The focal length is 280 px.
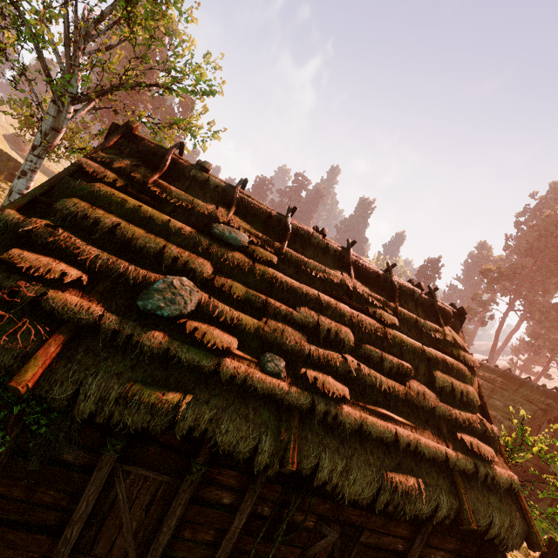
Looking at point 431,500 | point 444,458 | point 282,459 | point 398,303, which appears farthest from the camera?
point 398,303

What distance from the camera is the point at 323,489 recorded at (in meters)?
5.45

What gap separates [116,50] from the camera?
12.5 meters

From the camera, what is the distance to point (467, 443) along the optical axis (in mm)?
6535

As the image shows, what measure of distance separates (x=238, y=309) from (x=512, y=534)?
7.69 meters

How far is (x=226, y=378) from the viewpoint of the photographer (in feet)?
16.0

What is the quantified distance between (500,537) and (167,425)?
745 centimetres

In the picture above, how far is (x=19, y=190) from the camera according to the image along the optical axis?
12.2m

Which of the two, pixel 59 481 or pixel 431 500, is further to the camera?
pixel 431 500

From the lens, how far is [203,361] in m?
4.81

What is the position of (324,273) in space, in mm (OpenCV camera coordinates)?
(1296, -160, 7898)

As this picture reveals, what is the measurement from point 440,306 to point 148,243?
9393 millimetres

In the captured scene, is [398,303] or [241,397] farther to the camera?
[398,303]

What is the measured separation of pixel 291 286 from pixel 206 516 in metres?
4.78

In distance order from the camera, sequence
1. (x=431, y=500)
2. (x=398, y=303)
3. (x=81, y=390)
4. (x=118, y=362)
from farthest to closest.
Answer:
(x=398, y=303)
(x=431, y=500)
(x=118, y=362)
(x=81, y=390)

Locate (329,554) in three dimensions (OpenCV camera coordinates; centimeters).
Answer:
(104, 574, 580)

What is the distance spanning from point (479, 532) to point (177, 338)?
24.6 feet

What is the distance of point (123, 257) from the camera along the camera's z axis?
5.42 metres

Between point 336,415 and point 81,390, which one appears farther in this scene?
point 336,415

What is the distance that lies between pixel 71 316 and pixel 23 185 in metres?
12.2

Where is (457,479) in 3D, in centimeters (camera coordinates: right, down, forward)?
(380, 429, 595)

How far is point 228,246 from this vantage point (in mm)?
6949

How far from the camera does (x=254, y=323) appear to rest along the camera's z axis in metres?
5.81
